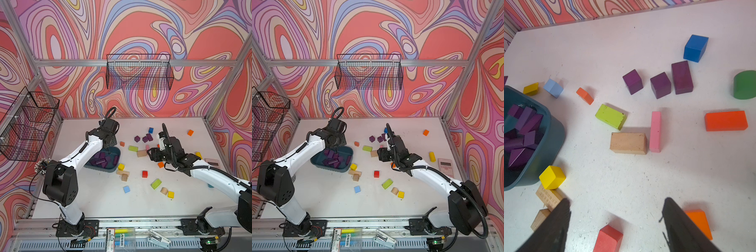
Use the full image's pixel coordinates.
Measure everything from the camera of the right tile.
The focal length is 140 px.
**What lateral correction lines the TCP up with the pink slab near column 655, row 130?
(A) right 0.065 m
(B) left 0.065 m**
A

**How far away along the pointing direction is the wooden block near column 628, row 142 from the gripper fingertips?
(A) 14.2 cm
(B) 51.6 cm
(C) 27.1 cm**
A

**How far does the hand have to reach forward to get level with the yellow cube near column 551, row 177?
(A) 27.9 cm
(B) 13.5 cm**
B

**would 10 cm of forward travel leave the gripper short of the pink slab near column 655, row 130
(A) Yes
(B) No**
A

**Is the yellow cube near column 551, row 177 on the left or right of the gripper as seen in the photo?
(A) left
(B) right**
A

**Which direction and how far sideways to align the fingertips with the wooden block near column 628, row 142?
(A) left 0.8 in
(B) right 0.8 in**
B

